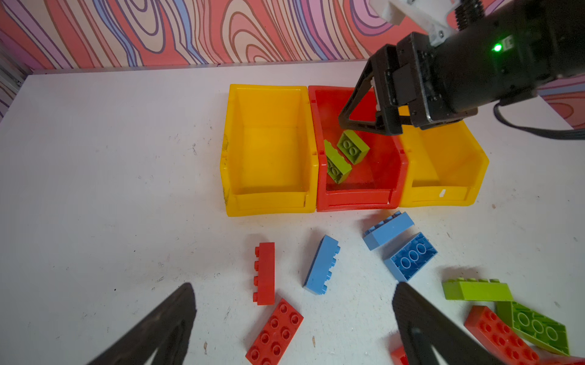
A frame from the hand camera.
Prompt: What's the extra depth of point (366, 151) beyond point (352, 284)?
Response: 2 in.

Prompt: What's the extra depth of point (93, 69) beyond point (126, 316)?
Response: 8 in.

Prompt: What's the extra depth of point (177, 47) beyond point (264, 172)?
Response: 4 in.

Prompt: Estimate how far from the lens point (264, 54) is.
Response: 19 in.

